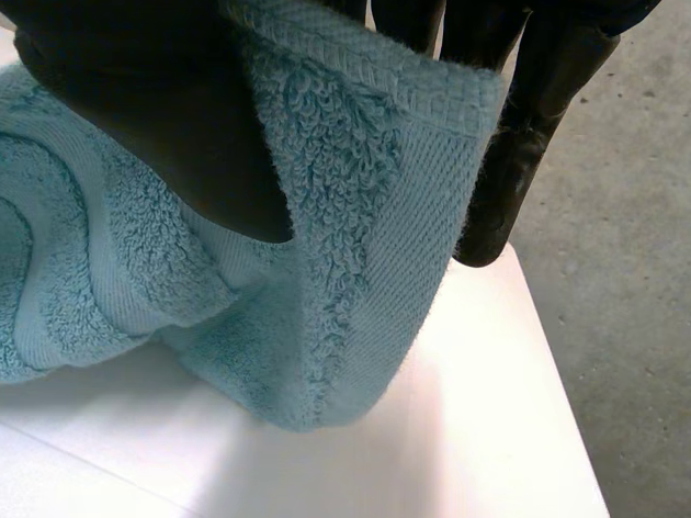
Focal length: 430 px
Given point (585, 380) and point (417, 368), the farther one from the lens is point (585, 380).
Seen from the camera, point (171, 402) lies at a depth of 20.6 centimeters.
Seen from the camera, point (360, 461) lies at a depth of 22.2 centimeters.
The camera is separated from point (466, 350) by 34.4 centimeters.
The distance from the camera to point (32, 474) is 16.0 centimeters.
